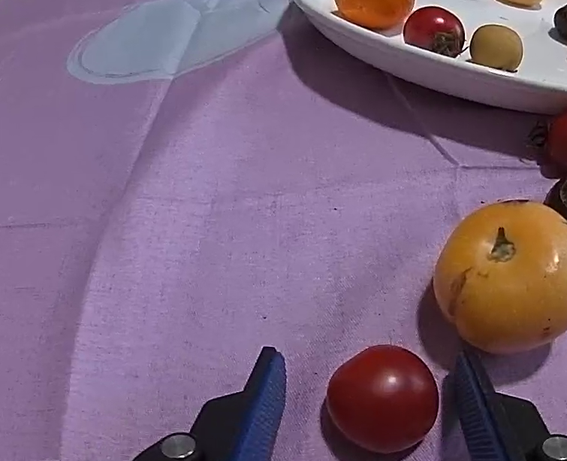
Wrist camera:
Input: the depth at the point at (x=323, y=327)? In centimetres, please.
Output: approx. 13.9 cm
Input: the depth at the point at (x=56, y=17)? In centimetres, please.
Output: approx. 36.3 cm
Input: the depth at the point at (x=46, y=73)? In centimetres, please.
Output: approx. 28.2 cm
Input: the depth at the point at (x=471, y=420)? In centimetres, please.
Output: approx. 9.5 cm
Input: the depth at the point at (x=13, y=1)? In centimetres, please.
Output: approx. 45.0 cm
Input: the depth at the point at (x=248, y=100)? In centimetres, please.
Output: approx. 22.4 cm
